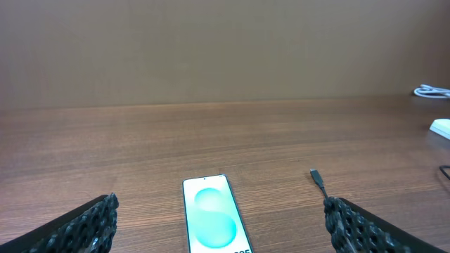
What is the separation between the fingertips and the phone? Tell me briefly.
=> It measures 0.202 m.
